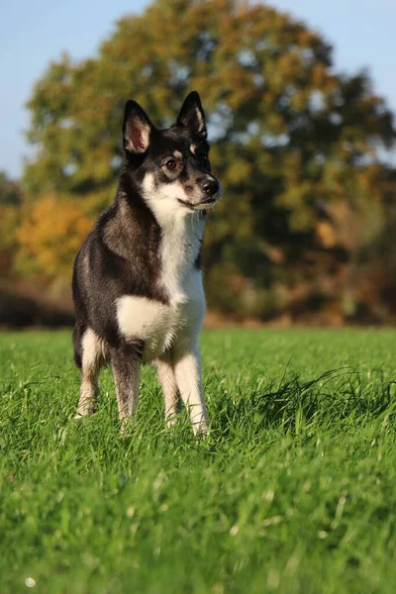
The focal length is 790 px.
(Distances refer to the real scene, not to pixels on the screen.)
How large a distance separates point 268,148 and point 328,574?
29131mm

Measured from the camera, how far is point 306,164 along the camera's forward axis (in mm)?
30938

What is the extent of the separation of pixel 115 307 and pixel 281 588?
9.39 ft

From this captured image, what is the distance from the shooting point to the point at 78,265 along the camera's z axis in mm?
6109

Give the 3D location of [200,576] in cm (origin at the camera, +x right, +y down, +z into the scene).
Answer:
(1, 101, 287)

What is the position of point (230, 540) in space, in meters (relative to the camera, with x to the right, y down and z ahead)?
(0.13, 0.99, 3.22)

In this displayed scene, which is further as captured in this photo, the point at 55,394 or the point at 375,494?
the point at 55,394

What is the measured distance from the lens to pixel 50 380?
22.3ft

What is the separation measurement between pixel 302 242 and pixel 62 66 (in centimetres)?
1261

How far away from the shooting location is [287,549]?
3.21m

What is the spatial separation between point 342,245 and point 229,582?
31841 mm

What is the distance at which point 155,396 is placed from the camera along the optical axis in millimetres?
6094

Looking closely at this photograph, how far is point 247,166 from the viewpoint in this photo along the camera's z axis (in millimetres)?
29156

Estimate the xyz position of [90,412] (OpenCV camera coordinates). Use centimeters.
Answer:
(-75, 80, 550)

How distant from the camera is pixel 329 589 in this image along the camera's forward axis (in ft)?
9.19

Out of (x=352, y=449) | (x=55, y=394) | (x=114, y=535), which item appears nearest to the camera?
(x=114, y=535)

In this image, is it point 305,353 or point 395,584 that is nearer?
point 395,584

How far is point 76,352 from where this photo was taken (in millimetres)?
6215

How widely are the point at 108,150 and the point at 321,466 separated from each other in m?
27.8

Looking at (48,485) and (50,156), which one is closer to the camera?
(48,485)

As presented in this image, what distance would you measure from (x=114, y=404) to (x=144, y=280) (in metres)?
1.03

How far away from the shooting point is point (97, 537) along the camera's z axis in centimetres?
328

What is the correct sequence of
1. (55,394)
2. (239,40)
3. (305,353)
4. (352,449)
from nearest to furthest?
1. (352,449)
2. (55,394)
3. (305,353)
4. (239,40)
